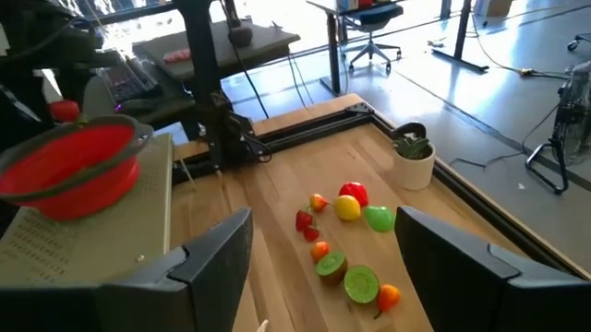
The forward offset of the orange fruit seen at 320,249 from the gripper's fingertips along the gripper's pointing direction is 31 centimetres.
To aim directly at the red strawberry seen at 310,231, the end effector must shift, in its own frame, down.
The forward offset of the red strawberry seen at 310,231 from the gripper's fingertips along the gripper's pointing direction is 35 centimetres.
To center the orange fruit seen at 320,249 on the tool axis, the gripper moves 2 centimetres to the right and 24 centimetres down.
